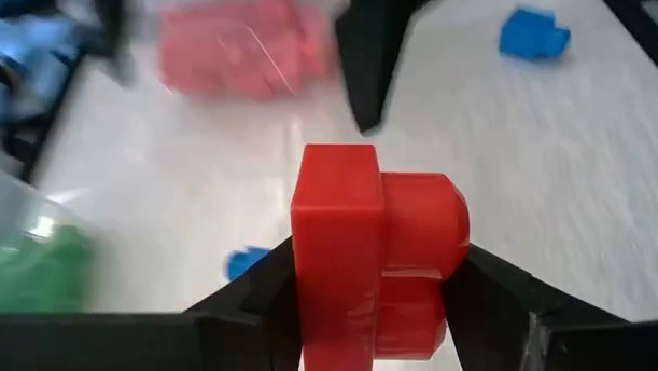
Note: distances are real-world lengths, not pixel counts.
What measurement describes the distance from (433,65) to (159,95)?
0.36 m

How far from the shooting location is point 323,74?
39.5 centimetres

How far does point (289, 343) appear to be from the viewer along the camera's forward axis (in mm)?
77

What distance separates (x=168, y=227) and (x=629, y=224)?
0.40 meters

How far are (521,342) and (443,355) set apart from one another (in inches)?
8.17

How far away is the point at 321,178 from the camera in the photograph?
0.261 feet

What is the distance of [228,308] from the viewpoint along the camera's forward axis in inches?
2.43

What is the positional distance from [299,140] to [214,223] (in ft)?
0.40

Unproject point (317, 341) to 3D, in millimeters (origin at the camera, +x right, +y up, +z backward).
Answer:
(-3, -38, -85)

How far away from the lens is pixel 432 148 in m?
0.33

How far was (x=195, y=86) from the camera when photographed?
0.42 meters

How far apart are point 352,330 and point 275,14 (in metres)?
0.39

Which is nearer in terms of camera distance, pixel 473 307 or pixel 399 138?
pixel 473 307

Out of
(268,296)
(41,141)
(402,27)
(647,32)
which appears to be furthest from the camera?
(41,141)

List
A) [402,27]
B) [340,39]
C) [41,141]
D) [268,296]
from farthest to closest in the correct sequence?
1. [41,141]
2. [340,39]
3. [402,27]
4. [268,296]

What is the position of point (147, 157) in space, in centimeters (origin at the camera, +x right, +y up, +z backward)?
(-22.3, 3.4, -42.7)

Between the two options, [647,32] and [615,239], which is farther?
[647,32]

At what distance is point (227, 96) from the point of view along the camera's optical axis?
0.43 meters

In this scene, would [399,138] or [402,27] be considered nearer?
[402,27]

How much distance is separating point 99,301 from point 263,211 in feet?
0.60

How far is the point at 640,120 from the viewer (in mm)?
285

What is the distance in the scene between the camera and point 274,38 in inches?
15.20

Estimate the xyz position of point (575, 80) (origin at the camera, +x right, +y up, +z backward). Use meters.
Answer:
(0.230, 0.098, -0.321)
